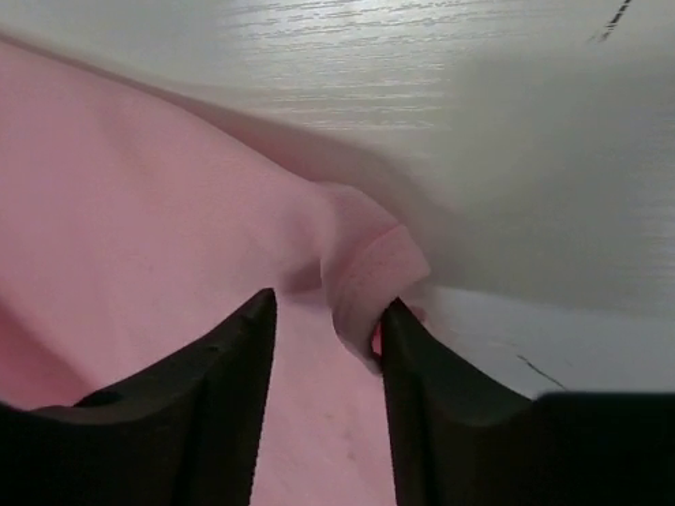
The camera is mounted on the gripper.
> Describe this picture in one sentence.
Two dark gripper fingers are at a folded-up part of a pink cloth lying on a pale surface with faint grain lines.
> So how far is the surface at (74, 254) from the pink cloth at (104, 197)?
My estimate is 2.9cm.
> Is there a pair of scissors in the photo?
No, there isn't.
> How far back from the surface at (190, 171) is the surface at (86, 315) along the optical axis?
The surface at (86, 315) sits 4.2cm further back.
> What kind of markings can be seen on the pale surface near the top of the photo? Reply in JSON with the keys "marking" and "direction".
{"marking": "thin grain-like lines", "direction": "roughly horizontal"}
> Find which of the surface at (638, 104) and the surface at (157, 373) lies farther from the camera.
Looks like the surface at (638, 104).
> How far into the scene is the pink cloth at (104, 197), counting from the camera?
Estimated at 17.3cm.
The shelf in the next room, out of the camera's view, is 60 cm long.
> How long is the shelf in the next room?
60 cm
